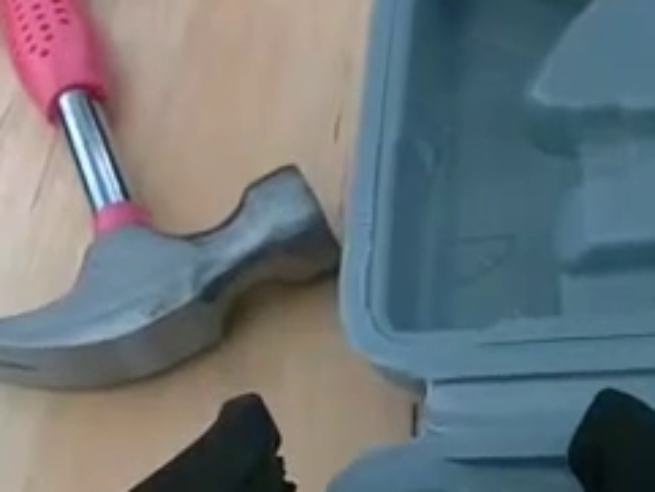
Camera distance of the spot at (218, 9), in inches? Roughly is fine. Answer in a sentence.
The camera sees the spot at (218, 9) at a depth of 8in.

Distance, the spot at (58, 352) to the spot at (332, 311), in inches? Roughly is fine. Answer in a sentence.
The actual distance between the spot at (58, 352) and the spot at (332, 311) is close to 2in.

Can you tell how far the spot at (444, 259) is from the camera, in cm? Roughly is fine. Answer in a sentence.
From the viewpoint of this photo, the spot at (444, 259) is 15cm away.

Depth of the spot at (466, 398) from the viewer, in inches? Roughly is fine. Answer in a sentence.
Along the camera's viewing axis, the spot at (466, 398) is 4in out.

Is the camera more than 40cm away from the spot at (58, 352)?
no

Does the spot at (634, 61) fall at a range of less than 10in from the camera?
yes

